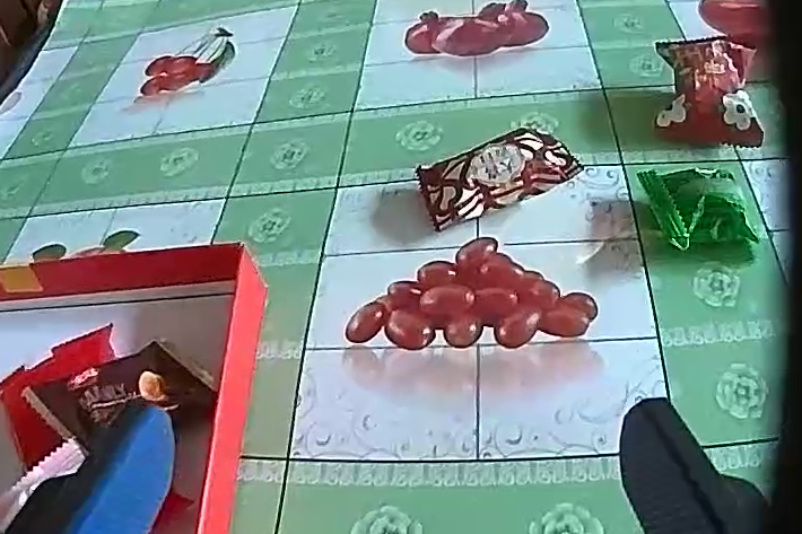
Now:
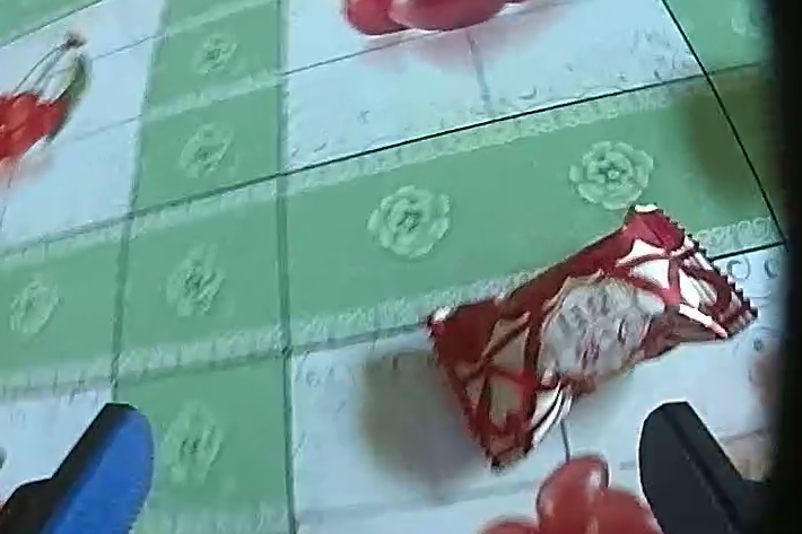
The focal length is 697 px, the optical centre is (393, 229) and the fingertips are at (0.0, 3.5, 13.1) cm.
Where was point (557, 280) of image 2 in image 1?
[483, 146]
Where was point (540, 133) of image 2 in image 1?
[500, 106]
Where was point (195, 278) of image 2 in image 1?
[290, 152]
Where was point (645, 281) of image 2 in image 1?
[525, 145]
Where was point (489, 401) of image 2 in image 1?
[440, 198]
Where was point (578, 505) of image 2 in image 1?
[479, 257]
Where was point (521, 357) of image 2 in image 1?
[459, 174]
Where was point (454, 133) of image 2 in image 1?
[453, 102]
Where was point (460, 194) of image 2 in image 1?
[449, 127]
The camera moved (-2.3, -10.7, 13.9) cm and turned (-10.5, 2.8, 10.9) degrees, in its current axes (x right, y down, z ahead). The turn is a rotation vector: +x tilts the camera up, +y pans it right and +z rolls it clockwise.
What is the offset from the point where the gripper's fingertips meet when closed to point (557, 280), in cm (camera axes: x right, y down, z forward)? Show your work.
In image 1: (483, 146)
Lens distortion: small
Corrected for the turn = (483, 146) rotated by (10.5, -2.8, -10.9) degrees = (421, 0)
Disparity in y = 0 - 280 = -280 px
Pixels from centre = 0 - 229 = -229 px
Depth = (focal length * move down - pixels from centre * move ahead) / disparity = (697 * (-10.7) - (-229) * 13.9) / (-280) = (-7457.9 - (-3183.1)) / (-280) = -4274.8 / (-280) = 15.3 cm
Right of the camera = (x - centre x) * depth / focal length = (557 - 393) * 15.3 / 697 = 3.6 cm
Down from the camera = (y - centre y) * depth / focal length = (280 - 229) * 15.3 / 697 = 1.1 cm
From the fingertips = (right, down, depth) - fingertips = (3.6, 1.1, 15.3) - (0.0, 3.5, 13.1) = (3.6, -2.4, 2.2) cm
Between the fingers? no
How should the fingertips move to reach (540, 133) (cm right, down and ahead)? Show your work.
In image 1: (500, 106)
Lens distortion: small
Corrected for the turn = (500, 106) rotated by (10.5, -2.8, -10.9) degrees = (431, -46)
Disparity in y = -46 - 133 = -179 px
Pixels from centre = -46 - 229 = -275 px
Depth = (focal length * move down - pixels from centre * move ahead) / disparity = (697 * (-10.7) - (-275) * 13.9) / (-179) = (-7457.9 - (-3822.5)) / (-179) = -3635.4 / (-179) = 20.3 cm
Right of the camera ~ 4.4 cm
Down from the camera ~ -2.9 cm
From the fingertips = (right, down, depth) - fingertips = (4.4, -2.9, 20.3) - (0.0, 3.5, 13.1) = (4.4, -6.4, 7.2) cm
Between the fingers? no
